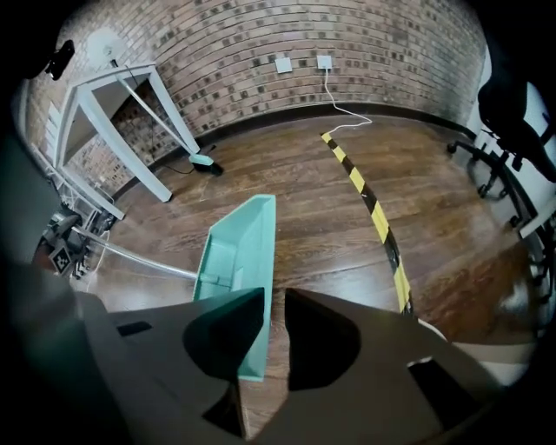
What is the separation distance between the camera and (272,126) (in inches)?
29.87

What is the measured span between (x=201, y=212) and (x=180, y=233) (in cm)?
11.5

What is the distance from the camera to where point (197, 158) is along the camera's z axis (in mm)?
546

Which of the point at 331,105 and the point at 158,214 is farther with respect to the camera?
the point at 331,105

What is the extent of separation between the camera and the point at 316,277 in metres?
0.270

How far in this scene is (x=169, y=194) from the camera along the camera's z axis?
0.574 metres

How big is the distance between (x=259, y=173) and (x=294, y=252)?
1.141 feet

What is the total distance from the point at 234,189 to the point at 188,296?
15.33 inches

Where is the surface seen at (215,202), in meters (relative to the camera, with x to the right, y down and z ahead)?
(-0.229, -0.073, 0.470)

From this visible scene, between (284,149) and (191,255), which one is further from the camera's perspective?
(284,149)

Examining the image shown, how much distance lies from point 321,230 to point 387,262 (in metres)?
0.181

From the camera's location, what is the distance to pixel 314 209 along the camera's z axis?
0.360m

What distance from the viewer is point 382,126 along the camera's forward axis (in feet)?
1.811

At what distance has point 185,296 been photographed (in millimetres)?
298

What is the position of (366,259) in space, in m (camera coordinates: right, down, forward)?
(0.207, 0.086, 0.263)

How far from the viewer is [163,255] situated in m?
0.396

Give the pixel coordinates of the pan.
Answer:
(234, 260)
